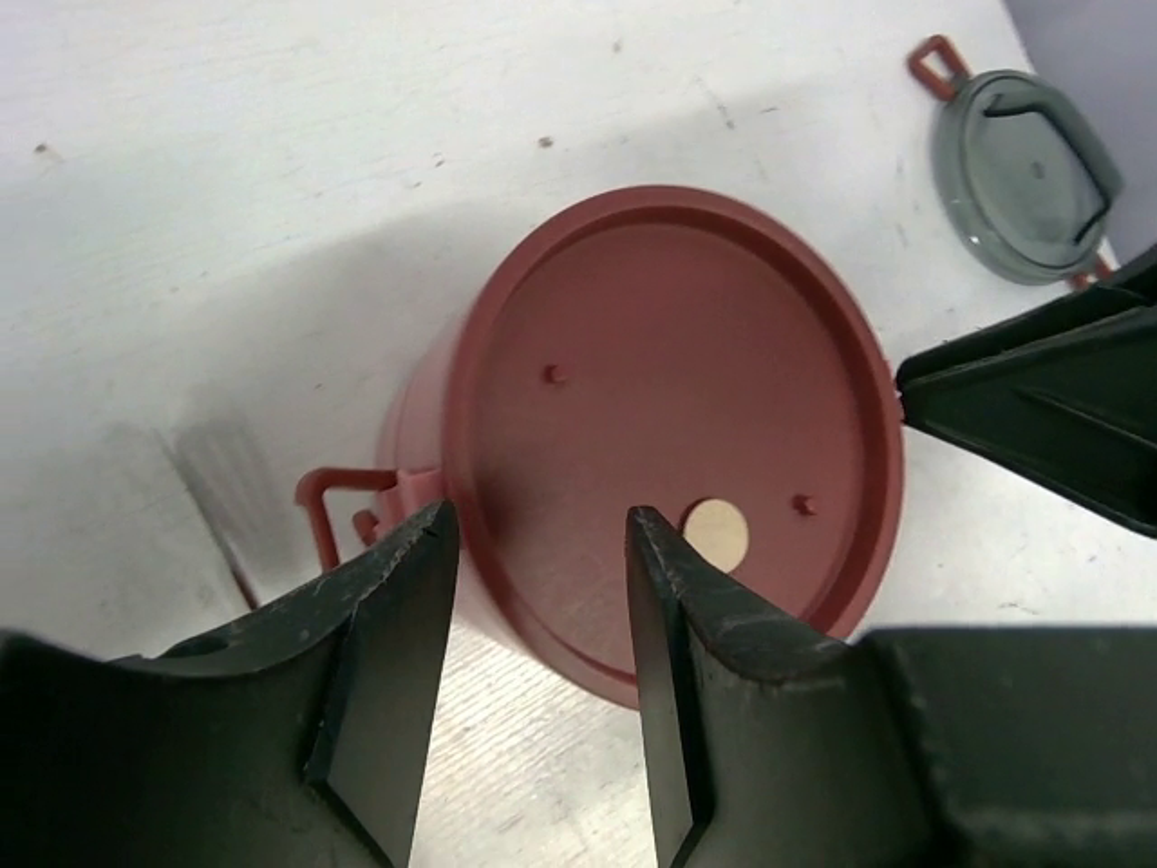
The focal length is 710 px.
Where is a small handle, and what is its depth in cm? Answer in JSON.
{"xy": [942, 89], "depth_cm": 44.6}
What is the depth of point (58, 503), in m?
0.253
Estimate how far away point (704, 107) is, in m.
0.383
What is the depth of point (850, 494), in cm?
22.1
